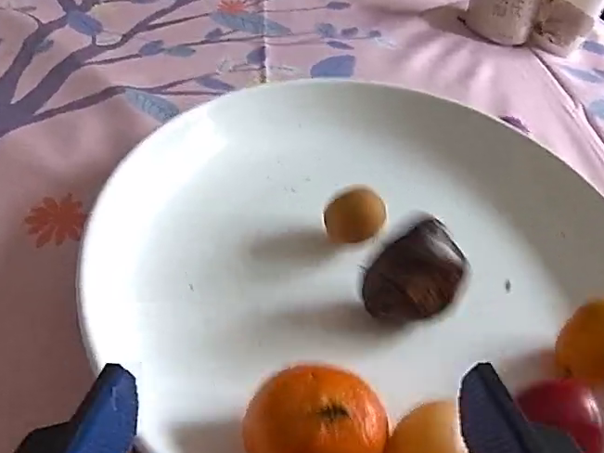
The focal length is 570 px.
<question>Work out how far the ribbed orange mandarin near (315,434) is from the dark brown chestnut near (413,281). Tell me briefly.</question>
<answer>About 8.3 cm apart.</answer>
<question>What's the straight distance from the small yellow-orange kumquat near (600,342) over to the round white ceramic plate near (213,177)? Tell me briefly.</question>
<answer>Around 18.8 cm, point to point.</answer>
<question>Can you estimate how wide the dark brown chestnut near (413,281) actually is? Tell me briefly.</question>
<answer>Somewhere near 4.4 cm.</answer>
